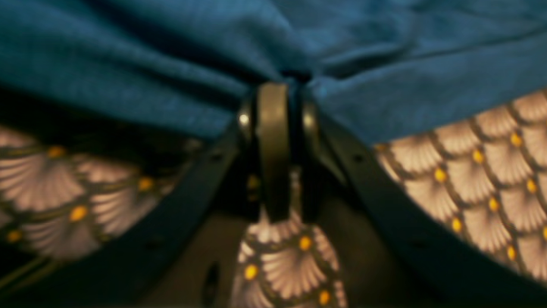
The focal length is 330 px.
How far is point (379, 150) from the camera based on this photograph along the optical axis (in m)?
0.164

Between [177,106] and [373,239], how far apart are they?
0.317 ft

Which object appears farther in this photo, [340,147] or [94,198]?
[94,198]

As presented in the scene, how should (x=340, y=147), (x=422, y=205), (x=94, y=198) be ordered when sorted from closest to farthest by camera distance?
(x=340, y=147)
(x=94, y=198)
(x=422, y=205)

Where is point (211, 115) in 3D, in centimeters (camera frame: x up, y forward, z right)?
(1.6, 13.4, -2.5)

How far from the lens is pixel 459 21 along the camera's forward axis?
0.163 m

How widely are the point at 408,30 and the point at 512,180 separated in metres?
0.105

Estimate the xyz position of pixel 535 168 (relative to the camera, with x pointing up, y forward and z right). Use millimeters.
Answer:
(-9, 180, 151)

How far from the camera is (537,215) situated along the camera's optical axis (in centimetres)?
18.1

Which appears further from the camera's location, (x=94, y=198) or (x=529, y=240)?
(x=529, y=240)

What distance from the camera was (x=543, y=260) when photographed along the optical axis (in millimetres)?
182

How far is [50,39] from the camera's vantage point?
121 mm

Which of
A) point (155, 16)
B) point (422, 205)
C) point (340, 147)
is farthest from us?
point (422, 205)

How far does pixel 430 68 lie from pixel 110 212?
0.160 meters

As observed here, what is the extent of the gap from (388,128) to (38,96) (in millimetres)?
149

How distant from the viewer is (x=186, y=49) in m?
0.128

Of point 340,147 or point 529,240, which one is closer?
point 340,147

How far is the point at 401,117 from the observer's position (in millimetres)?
158

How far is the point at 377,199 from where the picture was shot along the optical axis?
67 millimetres

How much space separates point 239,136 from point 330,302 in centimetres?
10.7

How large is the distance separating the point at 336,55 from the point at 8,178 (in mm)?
147

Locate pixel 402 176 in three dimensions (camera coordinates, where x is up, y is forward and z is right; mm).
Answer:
(-12, 167, 67)

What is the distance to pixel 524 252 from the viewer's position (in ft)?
0.591
